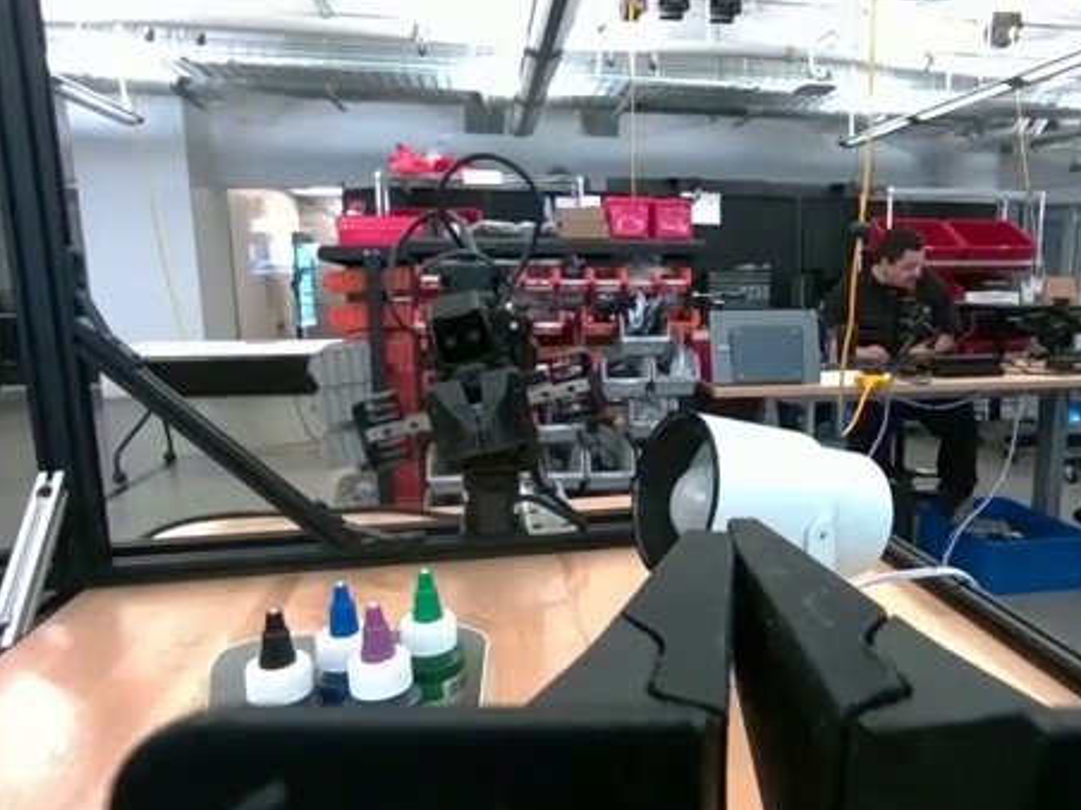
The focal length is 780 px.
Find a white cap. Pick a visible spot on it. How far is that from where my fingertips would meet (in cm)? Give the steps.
Where the fingertips would meet: at (728, 546), depth ~ 10.9 cm
White cap: at (379, 677), depth ~ 33.6 cm
Forward = object depth - fingertip depth = 33.6 - 10.9 = 22.7 cm
Right of the fingertips ~ -13.0 cm
Down from the fingertips ~ 9.6 cm
Total distance = sqrt(forward**2 + right**2 + down**2) = sqrt(22.7**2 + (-13.0)**2 + 9.6**2) = 27.9 cm
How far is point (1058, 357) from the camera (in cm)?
330.2
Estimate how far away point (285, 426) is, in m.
3.74
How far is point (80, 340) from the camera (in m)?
0.65
